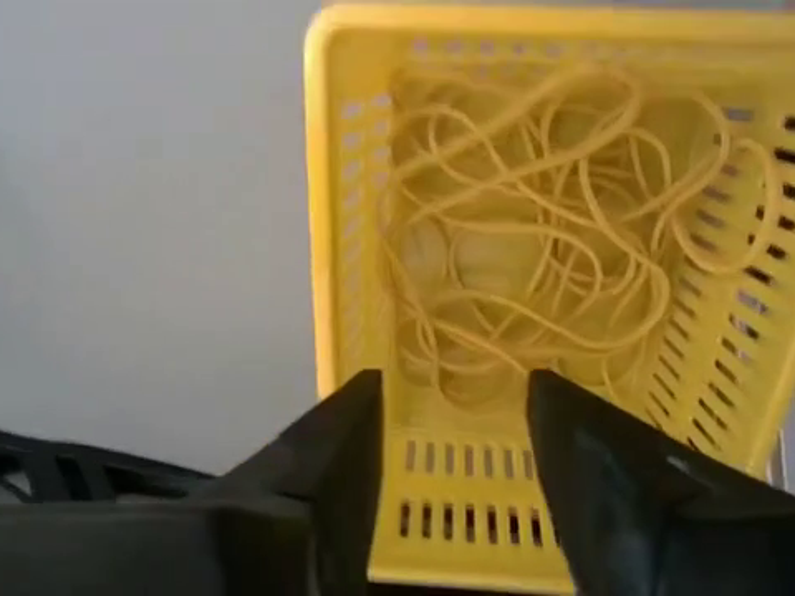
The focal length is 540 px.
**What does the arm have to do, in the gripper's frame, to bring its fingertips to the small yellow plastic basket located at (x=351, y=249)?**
2.3 centimetres left, 2.3 centimetres up and 3.1 centimetres forward.

